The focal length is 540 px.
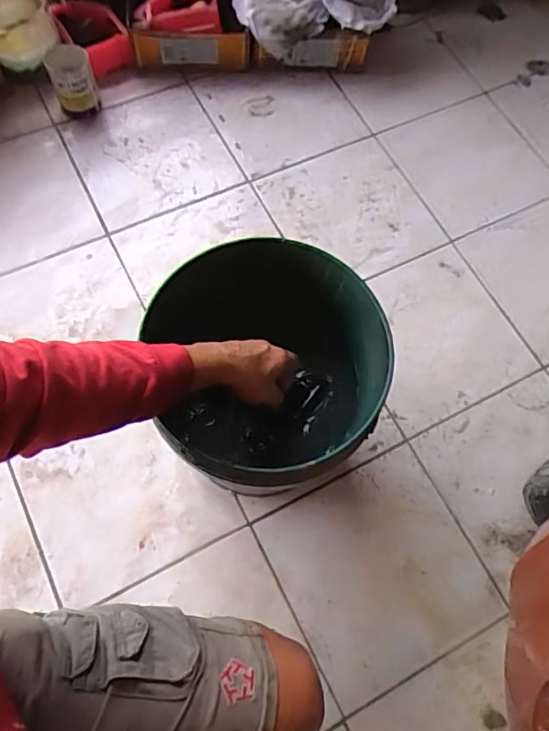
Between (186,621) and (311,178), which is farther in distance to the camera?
(311,178)

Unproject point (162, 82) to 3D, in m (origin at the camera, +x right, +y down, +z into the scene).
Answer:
(-0.240, -0.609, 1.162)

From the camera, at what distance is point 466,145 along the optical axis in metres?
1.140

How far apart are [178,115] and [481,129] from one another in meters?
0.644

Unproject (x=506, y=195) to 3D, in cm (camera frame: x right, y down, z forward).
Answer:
(47.4, -34.7, 110.6)

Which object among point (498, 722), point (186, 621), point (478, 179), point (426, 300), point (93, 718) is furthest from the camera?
point (478, 179)

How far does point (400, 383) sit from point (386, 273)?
21.8cm

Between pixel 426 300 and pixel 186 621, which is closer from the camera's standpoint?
pixel 186 621

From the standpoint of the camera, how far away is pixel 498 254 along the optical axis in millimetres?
1059

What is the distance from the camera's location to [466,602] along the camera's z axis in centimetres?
82.6

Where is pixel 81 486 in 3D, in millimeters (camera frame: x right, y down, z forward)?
(-308, 193, 863)

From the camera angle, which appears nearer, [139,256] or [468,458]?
[468,458]

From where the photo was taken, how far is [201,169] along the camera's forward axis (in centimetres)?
108.1

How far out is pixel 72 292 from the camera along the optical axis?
98.3 centimetres

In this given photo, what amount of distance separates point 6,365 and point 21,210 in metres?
0.732

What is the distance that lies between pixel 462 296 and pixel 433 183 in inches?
10.20

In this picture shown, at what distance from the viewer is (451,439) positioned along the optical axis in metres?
0.921

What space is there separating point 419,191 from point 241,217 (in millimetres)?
364

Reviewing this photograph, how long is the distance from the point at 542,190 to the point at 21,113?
1.091 m

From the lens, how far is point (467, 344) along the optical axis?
986 millimetres

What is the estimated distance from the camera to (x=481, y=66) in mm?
1184

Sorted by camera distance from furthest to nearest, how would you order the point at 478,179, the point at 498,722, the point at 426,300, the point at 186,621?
the point at 478,179 → the point at 426,300 → the point at 498,722 → the point at 186,621

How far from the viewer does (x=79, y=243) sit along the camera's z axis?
1028mm
